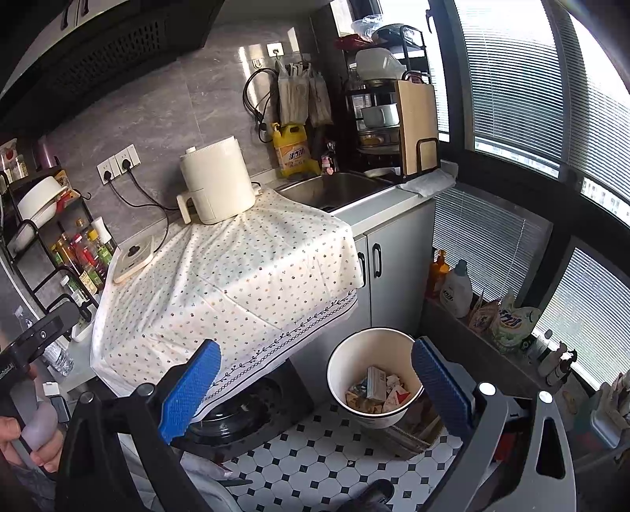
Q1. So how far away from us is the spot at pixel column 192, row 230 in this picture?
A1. approx. 732 millimetres

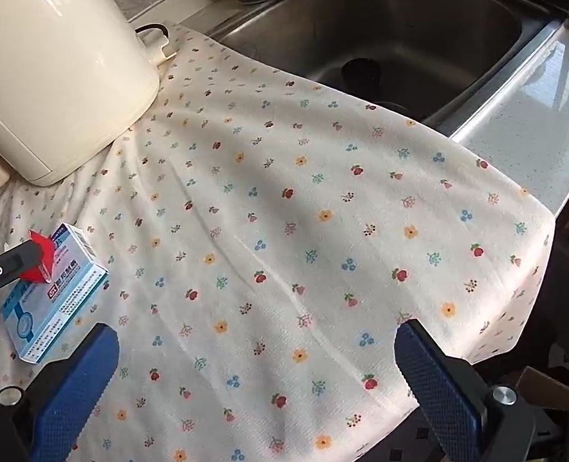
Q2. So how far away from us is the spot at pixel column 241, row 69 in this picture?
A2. approx. 328 millimetres

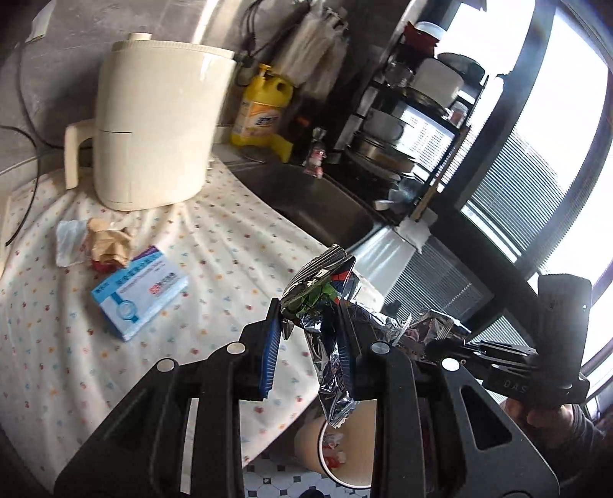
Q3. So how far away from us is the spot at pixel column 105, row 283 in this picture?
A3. approx. 180 millimetres

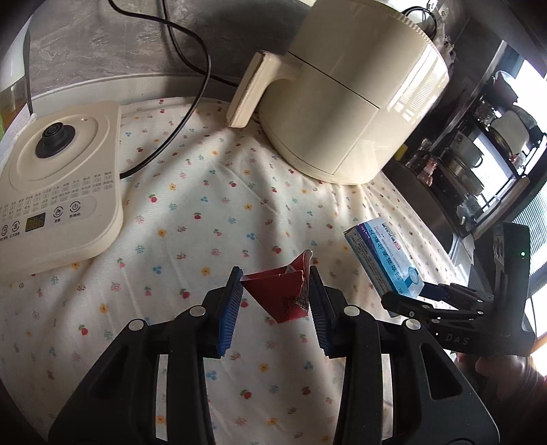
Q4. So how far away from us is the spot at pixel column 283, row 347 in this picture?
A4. approx. 140 millimetres

